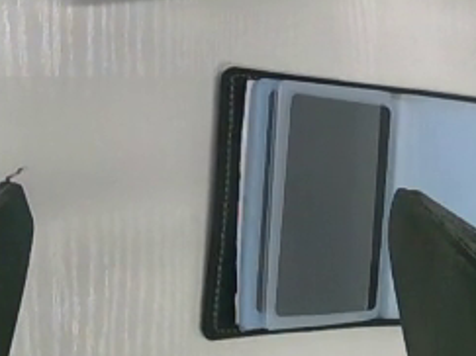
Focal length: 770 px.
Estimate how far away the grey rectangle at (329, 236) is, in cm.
30.7
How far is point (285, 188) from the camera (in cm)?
29.7
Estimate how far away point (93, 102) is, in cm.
27.0
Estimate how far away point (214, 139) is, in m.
0.294
